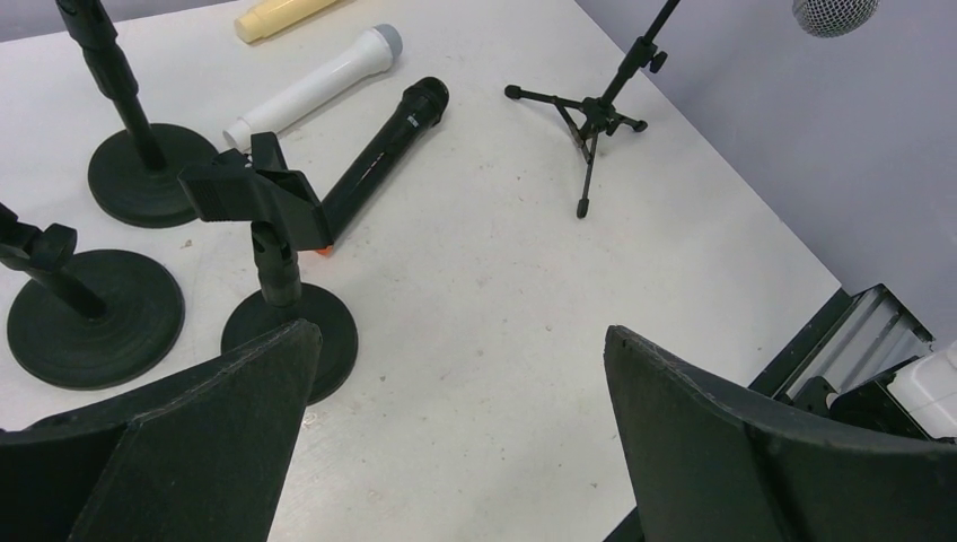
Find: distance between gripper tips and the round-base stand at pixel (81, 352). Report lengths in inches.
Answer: 14.2 inches
